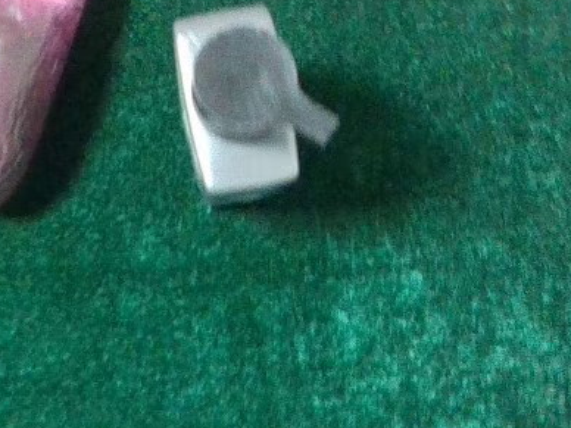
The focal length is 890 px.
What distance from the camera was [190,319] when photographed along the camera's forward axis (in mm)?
402

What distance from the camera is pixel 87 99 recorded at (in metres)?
0.401

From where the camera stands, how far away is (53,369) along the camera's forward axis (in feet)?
1.297

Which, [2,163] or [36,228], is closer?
[2,163]

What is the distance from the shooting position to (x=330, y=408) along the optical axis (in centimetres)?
40.8

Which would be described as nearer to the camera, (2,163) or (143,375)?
(2,163)

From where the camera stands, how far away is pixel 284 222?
16.08 inches

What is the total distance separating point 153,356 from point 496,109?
0.631 feet

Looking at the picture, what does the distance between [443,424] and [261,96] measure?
0.688 ft

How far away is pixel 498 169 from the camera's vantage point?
0.419 metres

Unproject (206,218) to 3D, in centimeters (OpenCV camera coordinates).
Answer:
(-3.6, 0.2, 40.5)

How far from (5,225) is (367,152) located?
0.548 ft

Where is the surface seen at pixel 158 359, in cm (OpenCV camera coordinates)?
(-5.7, 6.6, 40.0)

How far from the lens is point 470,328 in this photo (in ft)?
1.363

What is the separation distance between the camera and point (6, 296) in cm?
39.4

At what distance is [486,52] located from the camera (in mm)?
421

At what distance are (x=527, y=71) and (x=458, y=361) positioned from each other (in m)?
0.136

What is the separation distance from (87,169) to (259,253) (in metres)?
0.087

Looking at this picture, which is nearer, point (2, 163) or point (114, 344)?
point (2, 163)

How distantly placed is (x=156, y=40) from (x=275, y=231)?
0.334ft

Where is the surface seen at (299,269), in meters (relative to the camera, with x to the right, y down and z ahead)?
(0.006, 0.025, 0.408)
